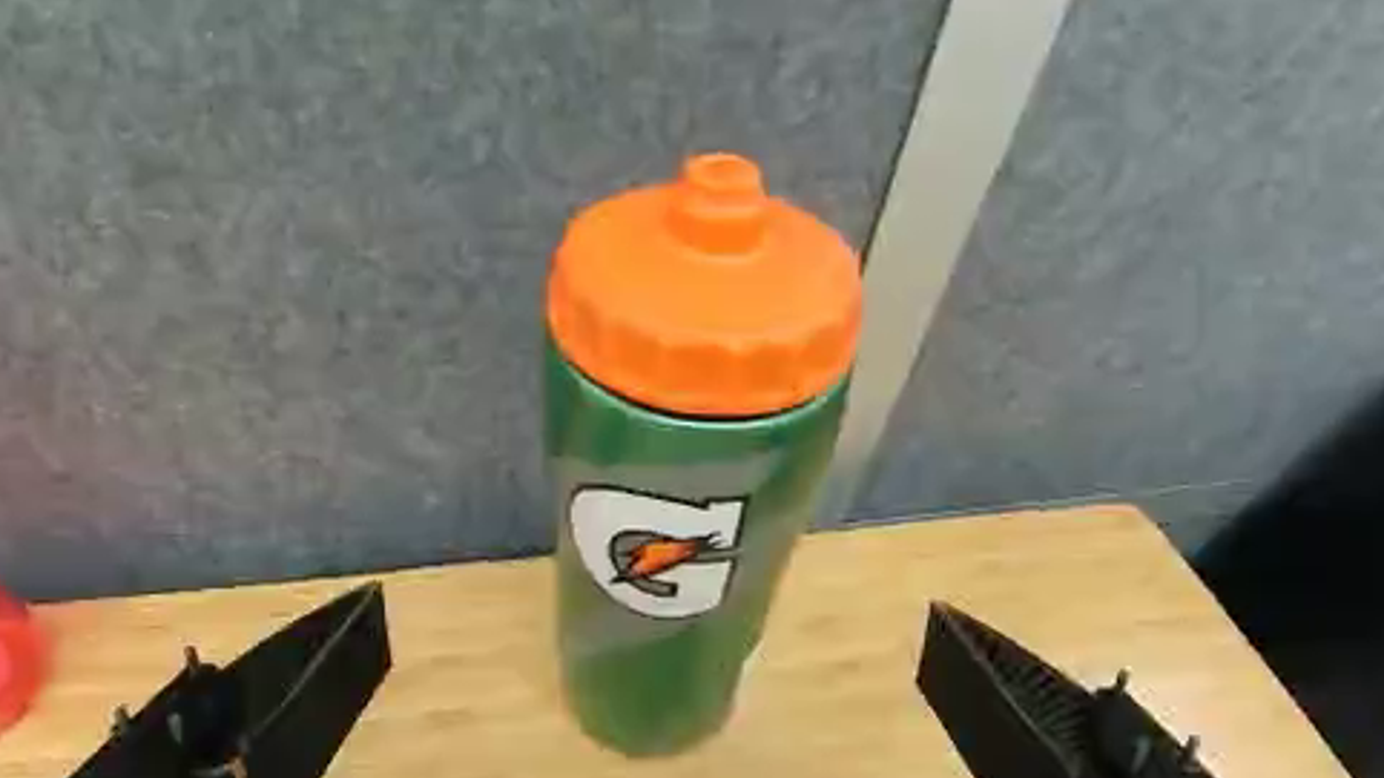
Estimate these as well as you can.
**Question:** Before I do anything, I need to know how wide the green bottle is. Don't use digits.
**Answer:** sixty-six millimetres

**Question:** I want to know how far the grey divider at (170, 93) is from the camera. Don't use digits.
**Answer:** one hundred ninety-two millimetres

